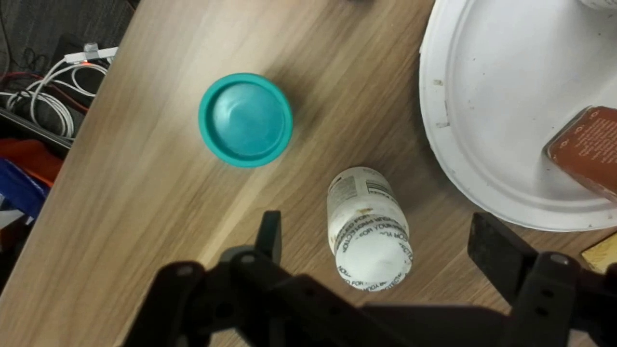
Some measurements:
the white bottle at 361,202 depth from viewpoint ... 0.20 m
the spot at pixel 360,285 depth ... 0.19 m
camera depth of the white plate at 448,126 ... 0.22 m
the white plate at 448,126 / the white bottle at 361,202 distance ... 0.08 m
